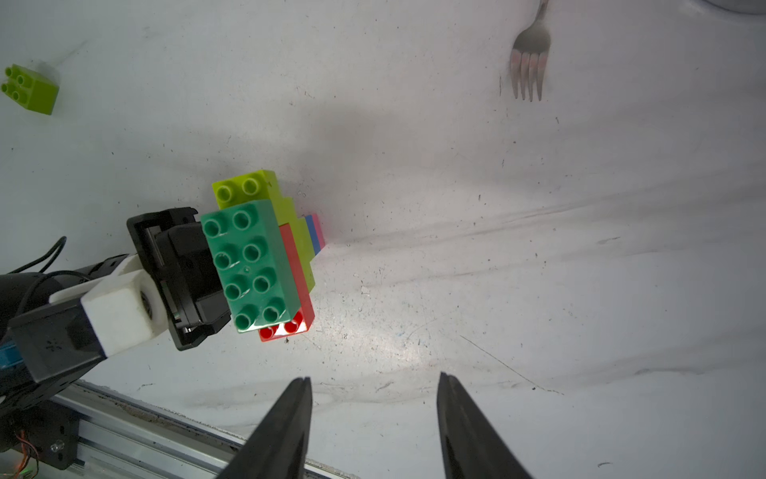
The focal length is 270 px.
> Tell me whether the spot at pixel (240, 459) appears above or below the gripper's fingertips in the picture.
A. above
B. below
B
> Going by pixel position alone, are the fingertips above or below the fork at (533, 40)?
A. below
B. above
A
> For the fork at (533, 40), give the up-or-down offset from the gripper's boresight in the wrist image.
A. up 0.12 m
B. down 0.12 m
A
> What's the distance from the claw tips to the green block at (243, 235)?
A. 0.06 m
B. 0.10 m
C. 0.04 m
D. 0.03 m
B
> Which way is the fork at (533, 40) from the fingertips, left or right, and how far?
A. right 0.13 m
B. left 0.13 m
A
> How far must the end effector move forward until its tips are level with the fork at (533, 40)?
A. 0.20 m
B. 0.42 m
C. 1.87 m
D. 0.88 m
A
